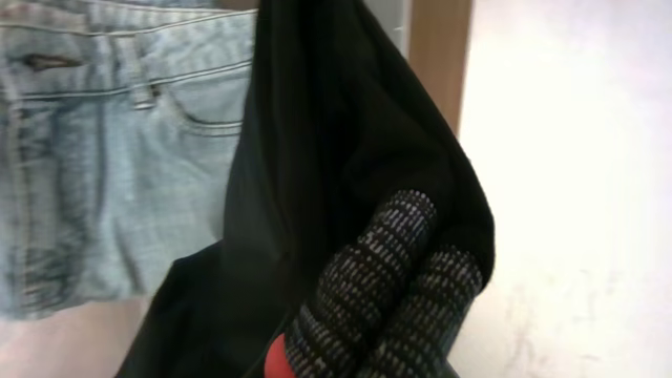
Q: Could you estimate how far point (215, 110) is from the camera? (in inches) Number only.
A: 11.0
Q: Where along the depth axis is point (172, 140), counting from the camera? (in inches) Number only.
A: 10.4
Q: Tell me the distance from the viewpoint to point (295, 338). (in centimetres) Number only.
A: 6.7
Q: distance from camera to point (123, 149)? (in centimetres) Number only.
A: 24.7
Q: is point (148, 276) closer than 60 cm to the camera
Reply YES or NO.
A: YES
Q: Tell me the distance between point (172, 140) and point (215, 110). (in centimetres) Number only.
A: 4.1
